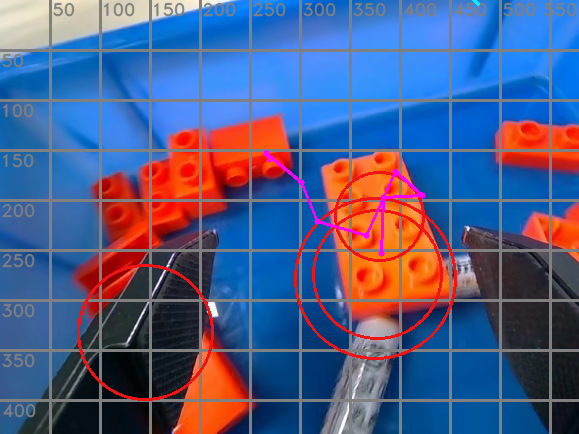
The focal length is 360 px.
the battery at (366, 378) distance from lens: 111 millimetres
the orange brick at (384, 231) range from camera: 129 millimetres
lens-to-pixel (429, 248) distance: 123 millimetres
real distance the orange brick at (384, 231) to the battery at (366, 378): 50 millimetres
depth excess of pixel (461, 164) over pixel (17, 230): 33 millimetres
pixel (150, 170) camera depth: 162 millimetres
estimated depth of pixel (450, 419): 116 millimetres
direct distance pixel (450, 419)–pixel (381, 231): 66 millimetres
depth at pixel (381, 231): 130 millimetres
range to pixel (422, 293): 116 millimetres
